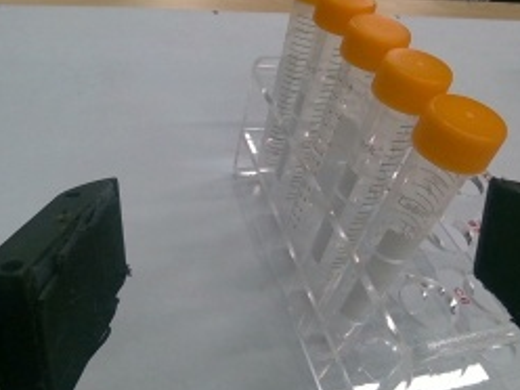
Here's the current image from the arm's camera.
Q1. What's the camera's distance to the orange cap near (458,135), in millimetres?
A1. approximately 109 millimetres

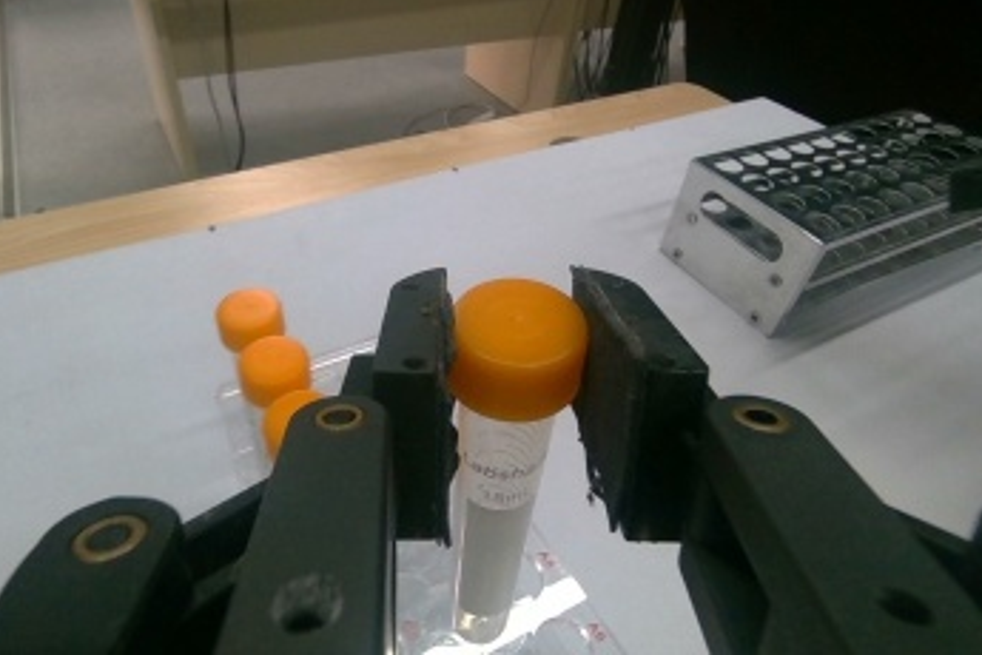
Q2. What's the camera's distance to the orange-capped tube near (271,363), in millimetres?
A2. approximately 180 millimetres

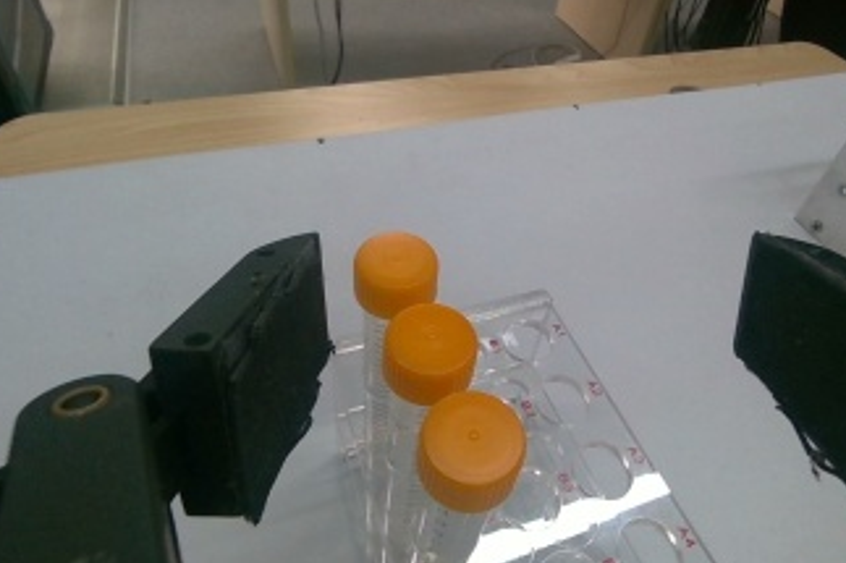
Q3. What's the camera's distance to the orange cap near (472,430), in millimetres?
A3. approximately 109 millimetres

